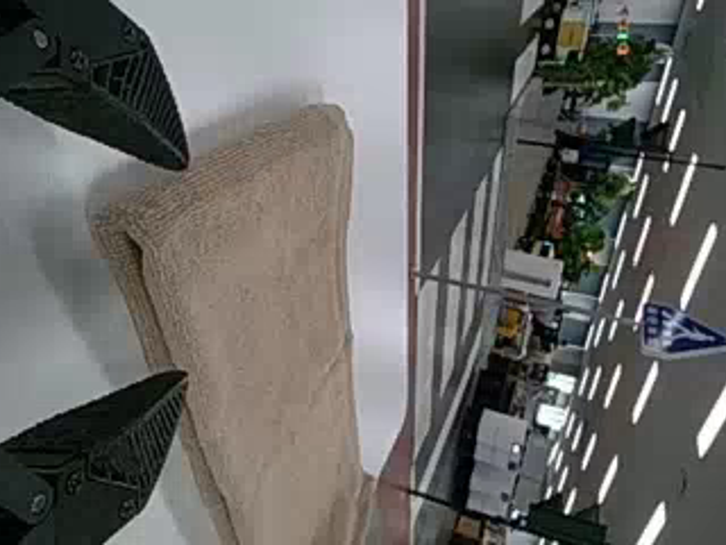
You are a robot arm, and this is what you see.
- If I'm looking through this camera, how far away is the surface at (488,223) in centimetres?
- 656 cm.
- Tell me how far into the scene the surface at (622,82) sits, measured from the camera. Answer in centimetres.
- 795 cm.
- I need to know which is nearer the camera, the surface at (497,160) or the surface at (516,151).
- The surface at (497,160).
